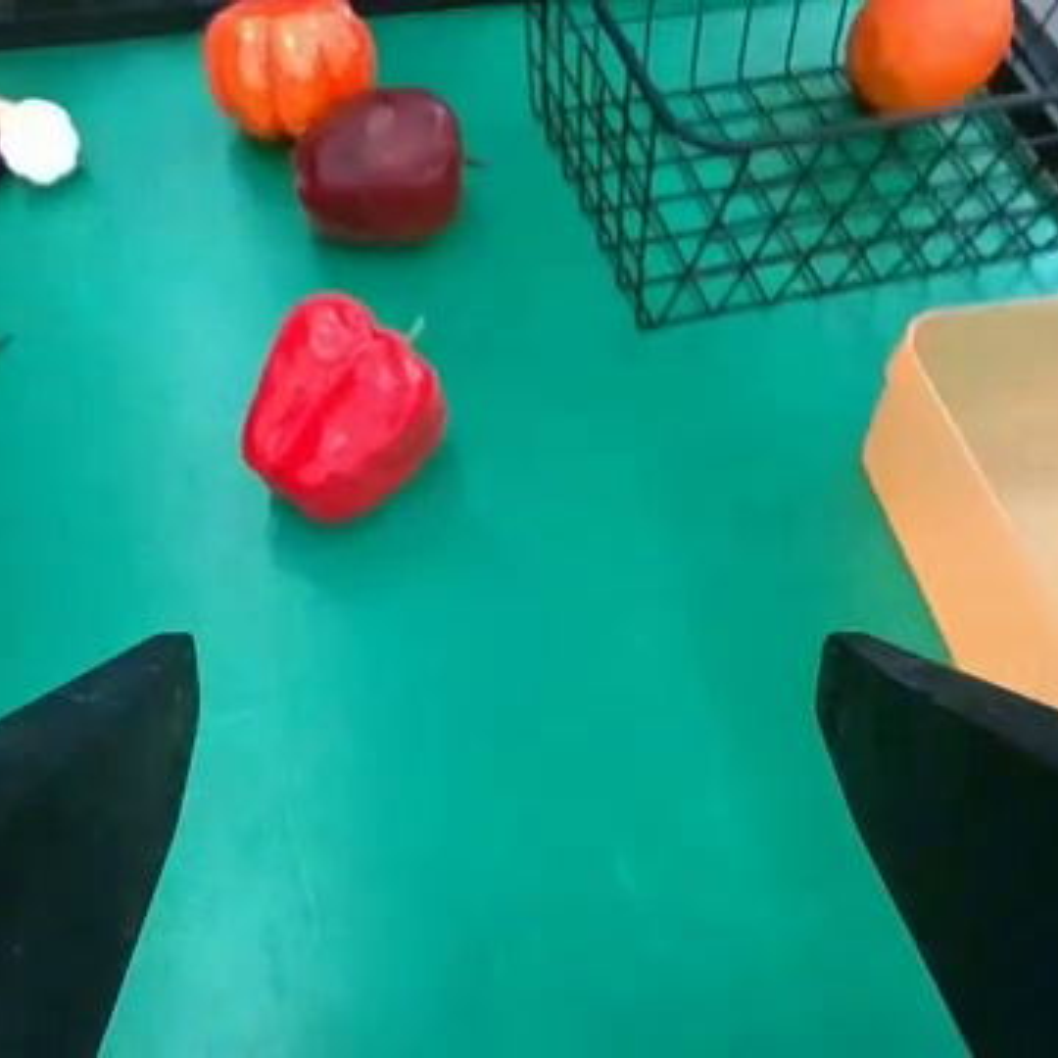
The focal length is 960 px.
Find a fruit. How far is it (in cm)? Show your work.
Pixel: (286, 45)
Edges: (207, 69), (374, 69)
Size in the image = 374 - 207 = 167 px
Real size ≈ 7.9 cm
Distance from the camera = focal length · real size / size in the image = 960 · 7.9 / 167 = 45.4 cm
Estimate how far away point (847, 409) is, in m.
0.408
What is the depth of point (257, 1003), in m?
0.289
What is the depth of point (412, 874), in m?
0.309
